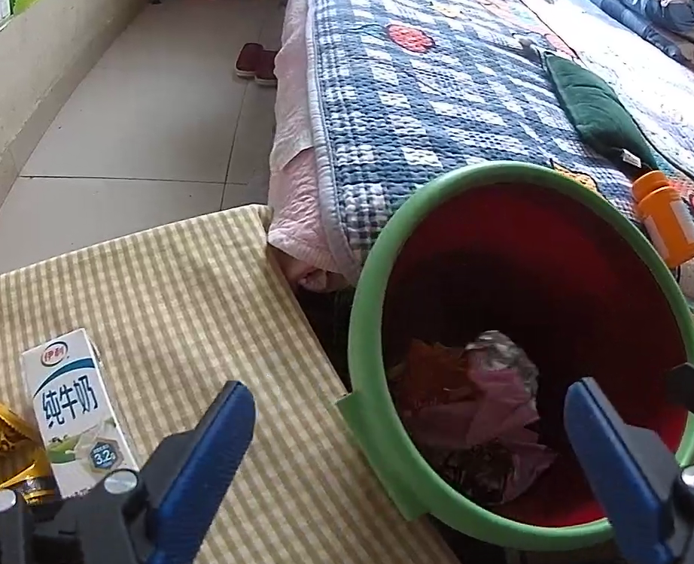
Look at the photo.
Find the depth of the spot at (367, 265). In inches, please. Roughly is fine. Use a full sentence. In camera coordinates, the spot at (367, 265) has a depth of 10 in.
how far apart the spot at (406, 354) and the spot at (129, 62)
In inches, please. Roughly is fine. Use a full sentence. The distance from the spot at (406, 354) to the spot at (129, 62) is 60 in.
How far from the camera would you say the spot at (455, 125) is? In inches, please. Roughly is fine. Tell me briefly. The spot at (455, 125) is at a depth of 19 in.
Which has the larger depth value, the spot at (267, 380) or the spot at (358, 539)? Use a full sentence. In terms of distance to the camera, between the spot at (267, 380) and the spot at (358, 539) the larger belongs to the spot at (267, 380).
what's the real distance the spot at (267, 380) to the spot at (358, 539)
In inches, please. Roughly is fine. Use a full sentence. The distance of the spot at (267, 380) from the spot at (358, 539) is about 5 in.
